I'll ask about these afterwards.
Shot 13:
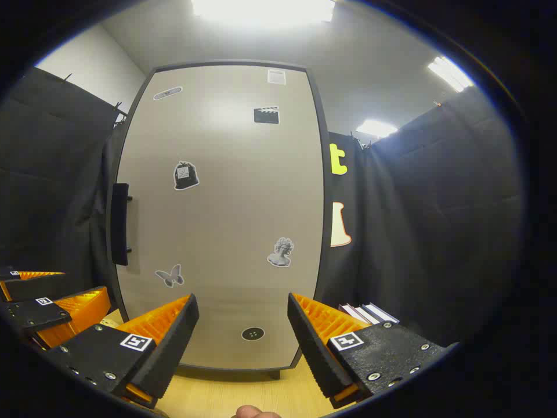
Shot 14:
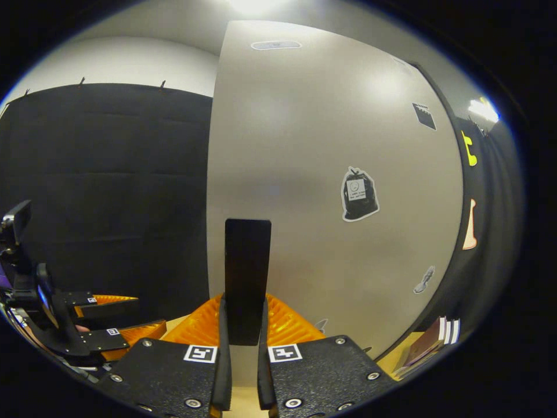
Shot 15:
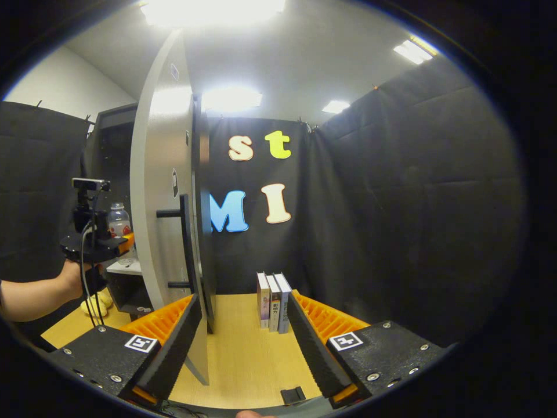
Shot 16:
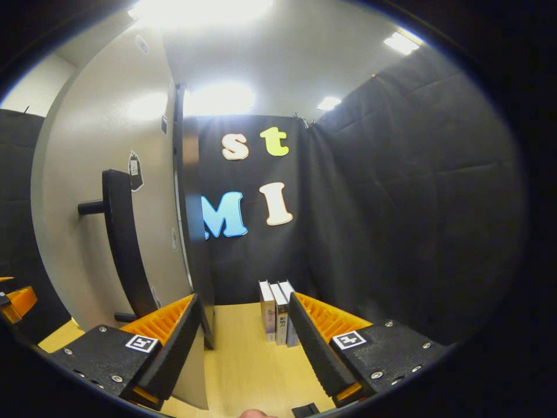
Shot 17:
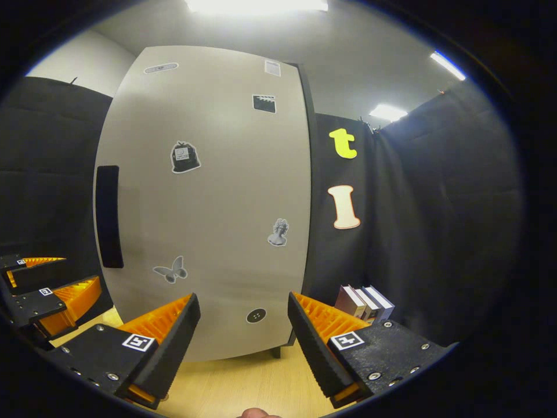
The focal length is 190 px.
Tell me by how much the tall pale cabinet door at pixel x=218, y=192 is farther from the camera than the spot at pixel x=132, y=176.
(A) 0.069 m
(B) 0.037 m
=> (A) 0.069 m
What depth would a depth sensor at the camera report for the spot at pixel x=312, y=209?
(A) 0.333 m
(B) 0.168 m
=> (A) 0.333 m
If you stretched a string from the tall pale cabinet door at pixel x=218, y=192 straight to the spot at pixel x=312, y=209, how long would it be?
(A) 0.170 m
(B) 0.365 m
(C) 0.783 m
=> (A) 0.170 m
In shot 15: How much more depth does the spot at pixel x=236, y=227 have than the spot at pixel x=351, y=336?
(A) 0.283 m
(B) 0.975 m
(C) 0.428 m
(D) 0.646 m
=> (B) 0.975 m
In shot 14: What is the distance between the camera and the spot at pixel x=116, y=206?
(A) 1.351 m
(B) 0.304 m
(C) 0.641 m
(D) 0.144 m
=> (C) 0.641 m
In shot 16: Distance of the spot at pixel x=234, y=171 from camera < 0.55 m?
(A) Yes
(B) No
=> (B) No
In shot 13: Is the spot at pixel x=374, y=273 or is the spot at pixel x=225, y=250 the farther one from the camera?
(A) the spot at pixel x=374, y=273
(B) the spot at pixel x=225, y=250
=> (A) the spot at pixel x=374, y=273
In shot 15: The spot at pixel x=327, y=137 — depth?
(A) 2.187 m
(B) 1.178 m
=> (B) 1.178 m
